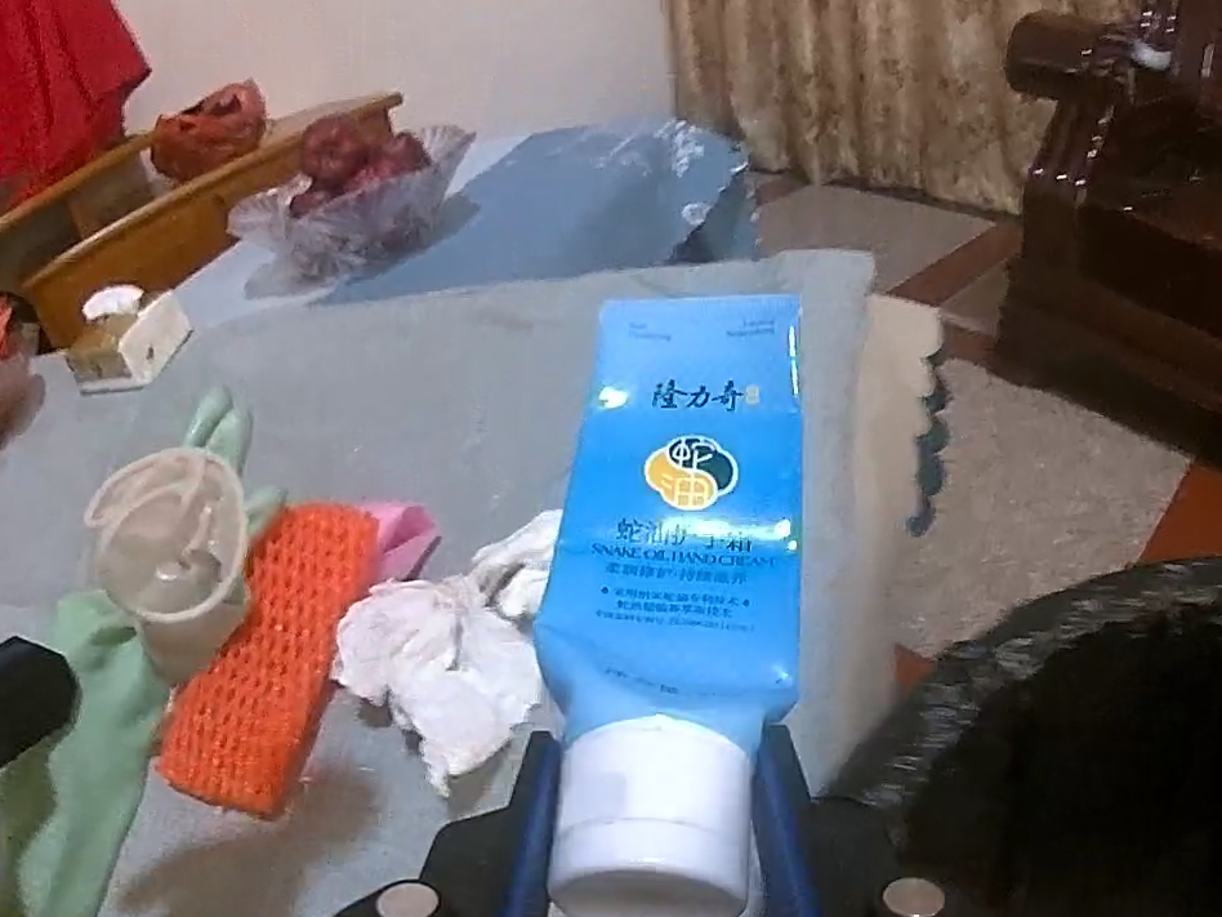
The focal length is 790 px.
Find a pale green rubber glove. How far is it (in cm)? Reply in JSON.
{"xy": [65, 796], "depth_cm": 12.6}
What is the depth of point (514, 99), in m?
1.986
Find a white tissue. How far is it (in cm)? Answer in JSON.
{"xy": [445, 657], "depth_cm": 27.8}
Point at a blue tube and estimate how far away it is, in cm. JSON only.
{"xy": [667, 633], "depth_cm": 13.3}
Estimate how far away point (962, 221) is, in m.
1.851
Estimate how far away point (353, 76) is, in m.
1.633
